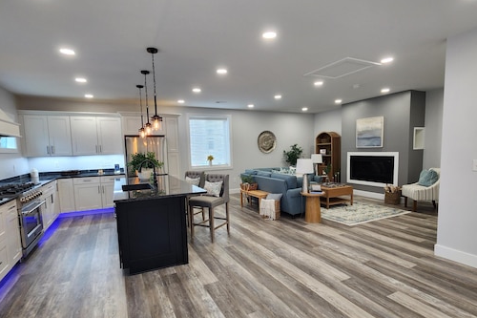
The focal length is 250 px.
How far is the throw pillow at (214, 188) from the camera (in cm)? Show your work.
Edge pixels: (204, 187), (222, 187)
Physical size ≈ 32.2 cm
Apparent size = 222 - 204 = 18 px
Distance = focal length * physical size / apparent size = 250 * 32.2 / 18 = 447.2 cm
